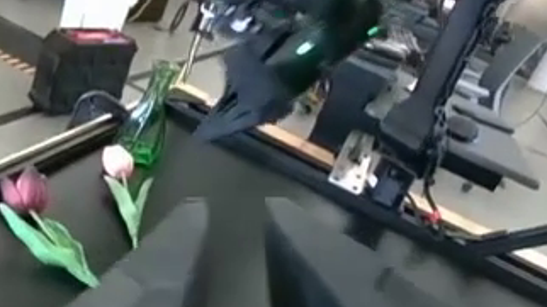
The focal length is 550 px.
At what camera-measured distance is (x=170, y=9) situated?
5230 millimetres

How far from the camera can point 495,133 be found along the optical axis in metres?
1.39

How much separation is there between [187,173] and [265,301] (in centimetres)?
22.9

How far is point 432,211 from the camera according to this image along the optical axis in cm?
86.5

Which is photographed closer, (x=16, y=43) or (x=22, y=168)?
(x=22, y=168)

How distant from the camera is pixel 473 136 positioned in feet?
4.02

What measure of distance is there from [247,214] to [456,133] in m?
0.68

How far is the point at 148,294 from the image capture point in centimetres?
6.5

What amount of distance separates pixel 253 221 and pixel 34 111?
6.903ft

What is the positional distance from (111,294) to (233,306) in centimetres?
47.0

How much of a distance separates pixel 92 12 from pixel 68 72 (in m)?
0.74

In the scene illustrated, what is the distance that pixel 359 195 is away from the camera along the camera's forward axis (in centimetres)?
83.3

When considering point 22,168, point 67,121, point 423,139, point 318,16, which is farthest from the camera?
point 67,121

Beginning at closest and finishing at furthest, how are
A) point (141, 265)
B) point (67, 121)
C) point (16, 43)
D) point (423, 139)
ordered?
1. point (141, 265)
2. point (423, 139)
3. point (67, 121)
4. point (16, 43)

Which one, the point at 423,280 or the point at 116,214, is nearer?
the point at 116,214

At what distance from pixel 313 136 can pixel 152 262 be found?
47.15 inches

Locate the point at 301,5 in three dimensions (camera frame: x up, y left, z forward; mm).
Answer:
(121, -21, 451)

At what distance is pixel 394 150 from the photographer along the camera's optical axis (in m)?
0.81

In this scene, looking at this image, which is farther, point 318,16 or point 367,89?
point 367,89

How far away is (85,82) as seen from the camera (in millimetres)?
2523

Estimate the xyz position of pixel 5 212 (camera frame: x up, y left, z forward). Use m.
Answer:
(-0.054, 0.238, 0.463)

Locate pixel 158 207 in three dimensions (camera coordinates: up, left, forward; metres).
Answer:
(-0.061, 0.131, 0.614)

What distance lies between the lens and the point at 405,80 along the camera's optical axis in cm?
124.2
